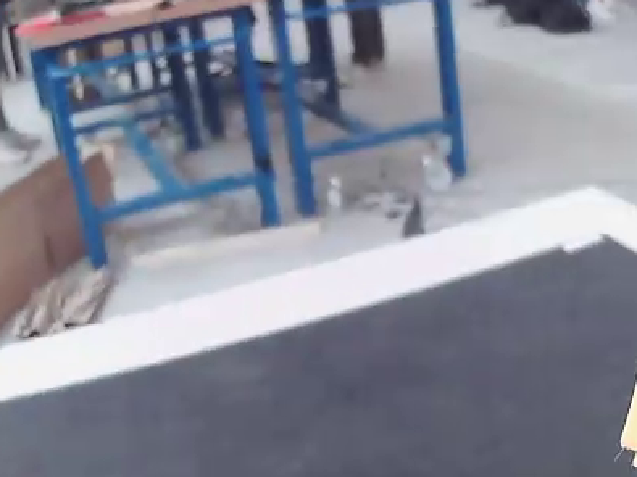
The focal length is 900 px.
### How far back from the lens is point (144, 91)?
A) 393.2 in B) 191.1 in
B

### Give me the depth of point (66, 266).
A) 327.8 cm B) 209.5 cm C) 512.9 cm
A

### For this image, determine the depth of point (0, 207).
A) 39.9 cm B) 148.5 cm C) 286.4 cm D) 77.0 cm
C

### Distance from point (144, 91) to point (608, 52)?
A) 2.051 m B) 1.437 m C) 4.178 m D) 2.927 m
D

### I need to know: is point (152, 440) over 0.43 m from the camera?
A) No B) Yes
B

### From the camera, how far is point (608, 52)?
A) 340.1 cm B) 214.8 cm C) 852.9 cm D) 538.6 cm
D

